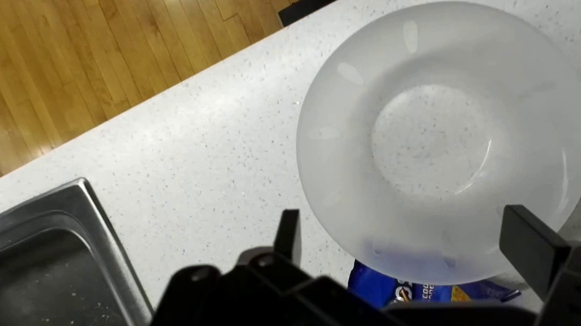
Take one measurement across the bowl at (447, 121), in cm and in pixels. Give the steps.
True span ≈ 19.9 cm
Edge pixels: (328, 232), (558, 50)
Span in pixels = sqrt((558 - 328)^2 + (232 - 50)^2) = 293 px
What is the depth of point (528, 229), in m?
0.14
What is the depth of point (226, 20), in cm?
124.6
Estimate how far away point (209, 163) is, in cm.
39.6
